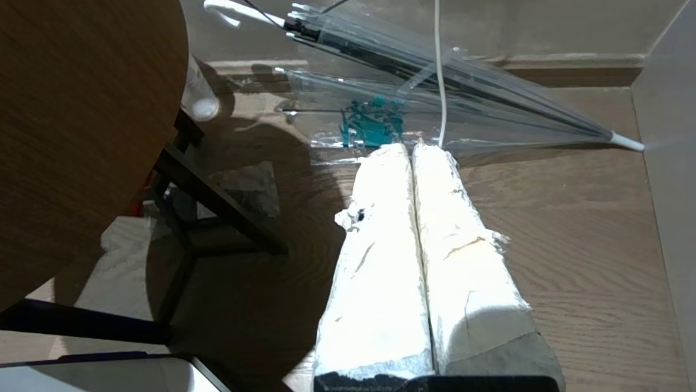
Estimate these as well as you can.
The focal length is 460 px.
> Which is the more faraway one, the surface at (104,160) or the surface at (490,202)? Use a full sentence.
In this photo, of the surface at (104,160) and the surface at (490,202), the more distant one is the surface at (490,202).
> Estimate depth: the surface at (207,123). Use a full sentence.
The image puts the surface at (207,123) at a depth of 0.83 meters.
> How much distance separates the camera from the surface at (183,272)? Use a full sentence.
Relative to the camera, the surface at (183,272) sits at a depth of 0.73 meters.
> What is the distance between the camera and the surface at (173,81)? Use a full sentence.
The camera sees the surface at (173,81) at a depth of 0.34 meters.
